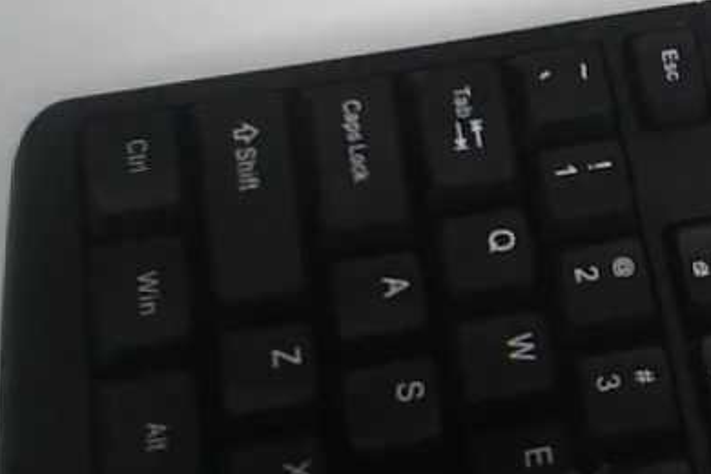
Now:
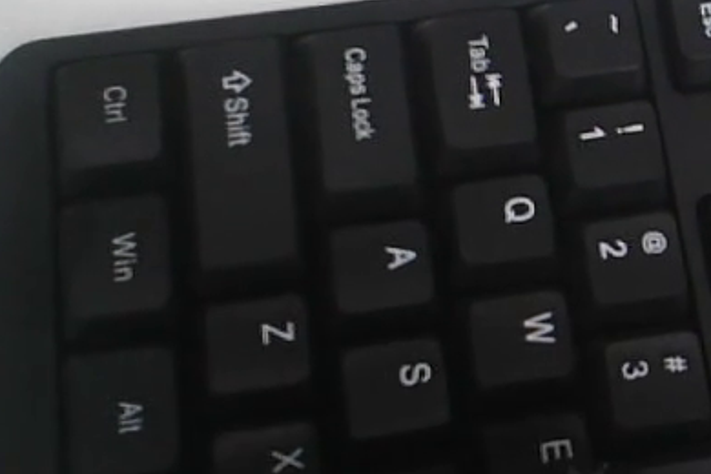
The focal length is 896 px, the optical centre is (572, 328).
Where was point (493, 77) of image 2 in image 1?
[475, 122]
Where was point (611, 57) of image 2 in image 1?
[582, 101]
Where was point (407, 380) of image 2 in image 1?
[403, 396]
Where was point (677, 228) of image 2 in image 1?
[644, 254]
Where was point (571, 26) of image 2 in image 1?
[545, 74]
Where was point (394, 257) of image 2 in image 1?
[389, 287]
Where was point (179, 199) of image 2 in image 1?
[196, 240]
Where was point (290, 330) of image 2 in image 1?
[298, 355]
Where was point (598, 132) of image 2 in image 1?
[571, 169]
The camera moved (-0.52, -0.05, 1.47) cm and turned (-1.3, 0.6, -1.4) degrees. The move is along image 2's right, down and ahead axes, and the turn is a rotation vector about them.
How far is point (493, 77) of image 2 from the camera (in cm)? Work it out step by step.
Same point in image 1: (475, 122)
Lens distortion: small
With the camera's turn undone = (475, 122) rotated by (1.3, -0.6, 1.4) degrees = (470, 98)
Disparity in x = 470 − 493 = -23 px
Pixels from centre = 470 − 572 = -102 px
Depth = (focal length × move right − pixels from centre × move ahead) ÷ disparity = (896 × (-0.52) − (-102) × 1.47) ÷ (-23) = (-465.92 − (-149.94)) ÷ (-23) = -315.98 ÷ (-23) = 13.7 cm
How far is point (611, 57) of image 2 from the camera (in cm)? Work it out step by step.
Same point in image 1: (582, 101)
Lens distortion: small
With the camera's turn undone = (582, 101) rotated by (1.3, -0.6, 1.4) degrees = (578, 79)
Disparity in x = 578 − 611 = -33 px
Pixels from centre = 578 − 572 = 6 px
Depth = (focal length × move right − pixels from centre × move ahead) ÷ disparity = (896 × (-0.52) − 6 × 1.47) ÷ (-33) = (-465.92 − 8.82) ÷ (-33) = -474.74 ÷ (-33) = 14.4 cm
